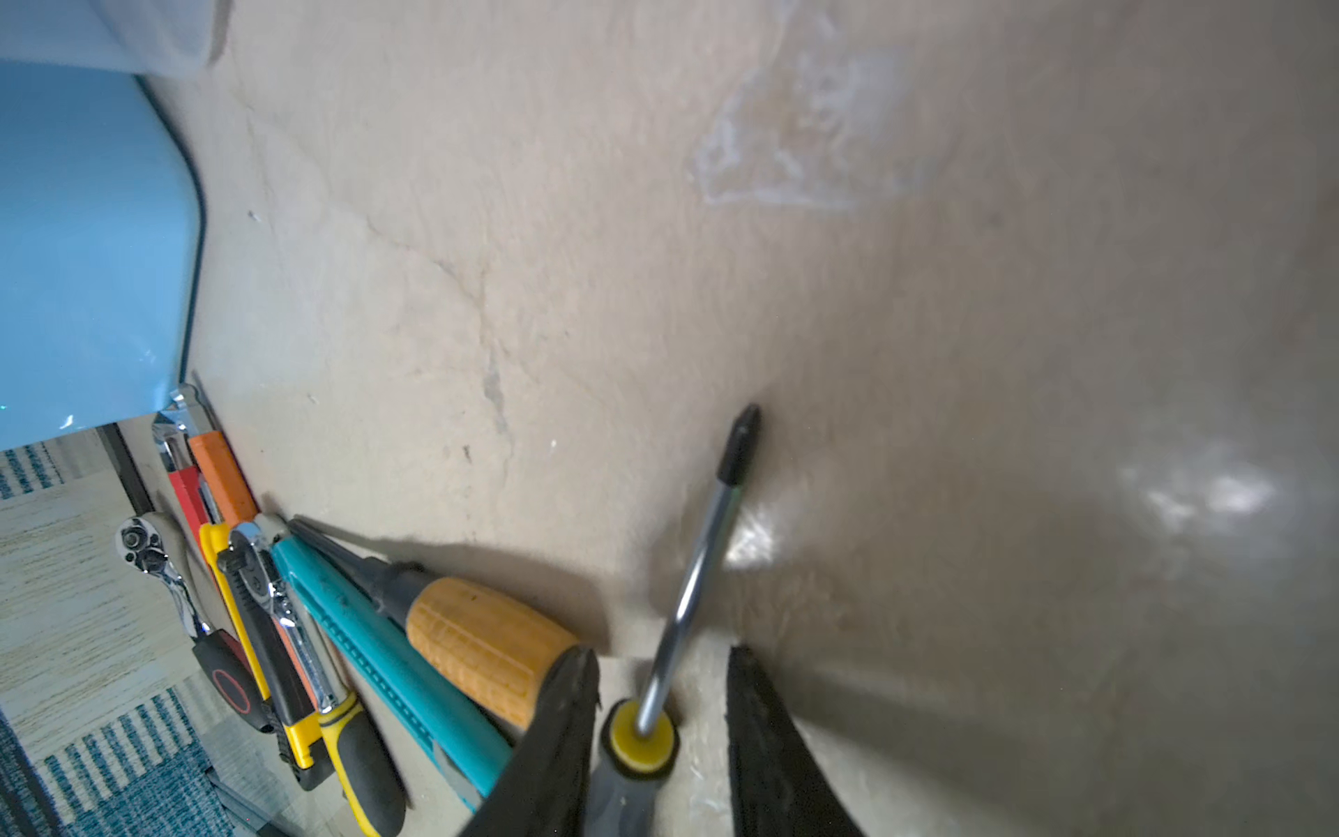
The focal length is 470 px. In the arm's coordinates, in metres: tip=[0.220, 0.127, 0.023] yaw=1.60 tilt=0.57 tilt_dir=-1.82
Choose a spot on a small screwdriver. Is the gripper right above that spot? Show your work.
Small screwdriver: pixel (699, 552)
Spot straight below the gripper: (669, 664)
Error right in the image ≈ 0.006 m
Error up in the image ≈ 0.026 m
Image right, in the arm's axes = (cos(yaw), sin(yaw)) = (cos(1.60), sin(1.60)) = (-0.029, 1.000)
Image up, in the arm's axes = (-sin(yaw), cos(yaw)) = (-1.000, -0.029)
Move = error right × image right + error up × image up = 0.006 × (-0.029, 1.000) + 0.026 × (-1.000, -0.029) = (-0.026, 0.005) m
New position = tip + move = (0.220, 0.127) + (-0.026, 0.005) = (0.194, 0.132) m
Length of the move = √((-0.026)² + 0.005²) = 0.026 m
Lined up (within 0.02 m)? 0.026 ≥ 0.02, so no
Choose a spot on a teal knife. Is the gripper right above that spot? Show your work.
Teal knife: pixel (391, 653)
Spot straight below the gripper: (669, 664)
Error right in the image ≈ -0.105 m
Error up in the image ≈ -0.045 m (measured in the arm's xy plane; from this camera angle, the point appears above the landing spot)
Image right, in the arm's axes = (cos(yaw), sin(yaw)) = (cos(1.60), sin(1.60)) = (-0.029, 1.000)
Image up, in the arm's axes = (-sin(yaw), cos(yaw)) = (-1.000, -0.029)
Move = error right × image right + error up × image up = -0.105 × (-0.029, 1.000) + (-0.045) × (-1.000, -0.029) = (0.048, -0.104) m
New position = tip + move = (0.220, 0.127) + (0.048, -0.104) = (0.268, 0.023) m
Length of the move = √(0.048² + (-0.104)²) = 0.115 m
Lined up (within 0.02 m)? 0.115 ≥ 0.02, so no
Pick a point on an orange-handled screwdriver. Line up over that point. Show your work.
Orange-handled screwdriver: pixel (485, 646)
Spot straight below the gripper: (669, 664)
Error right in the image ≈ -0.041 m
Error up in the image ≈ -0.005 m (measured in the arm's xy plane; from this camera angle, the point appears above the landing spot)
Image right, in the arm's axes = (cos(yaw), sin(yaw)) = (cos(1.60), sin(1.60)) = (-0.029, 1.000)
Image up, in the arm's axes = (-sin(yaw), cos(yaw)) = (-1.000, -0.029)
Move = error right × image right + error up × image up = -0.041 × (-0.029, 1.000) + (-0.005) × (-1.000, -0.029) = (0.006, -0.041) m
New position = tip + move = (0.220, 0.127) + (0.006, -0.041) = (0.226, 0.086) m
Length of the move = √(0.006² + (-0.041)²) = 0.041 m
Lined up before the move (within 0.02 m)? 0.041 ≥ 0.02, so no
